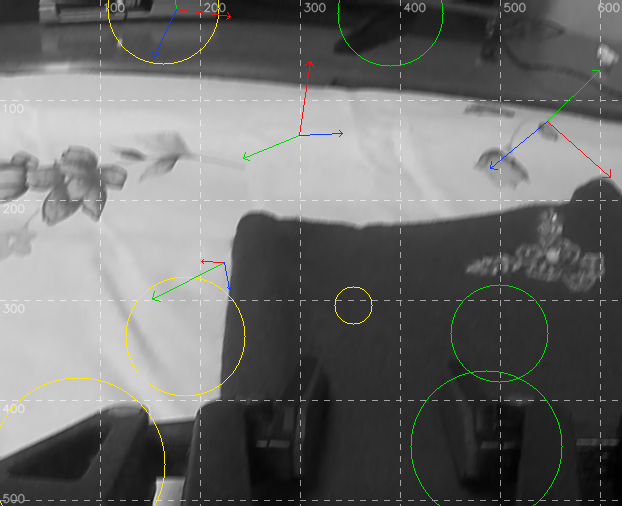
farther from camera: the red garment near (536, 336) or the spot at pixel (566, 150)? The spot at pixel (566, 150).
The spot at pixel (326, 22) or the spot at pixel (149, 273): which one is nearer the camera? The spot at pixel (149, 273).
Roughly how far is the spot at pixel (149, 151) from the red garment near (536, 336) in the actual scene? 18.3 centimetres.
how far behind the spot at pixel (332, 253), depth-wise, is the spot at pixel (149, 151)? 5.7 centimetres.
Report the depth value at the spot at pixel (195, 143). 26.9 centimetres.
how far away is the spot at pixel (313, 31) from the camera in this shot 72.6 centimetres.
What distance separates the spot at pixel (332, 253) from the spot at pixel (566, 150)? 18.7 centimetres.
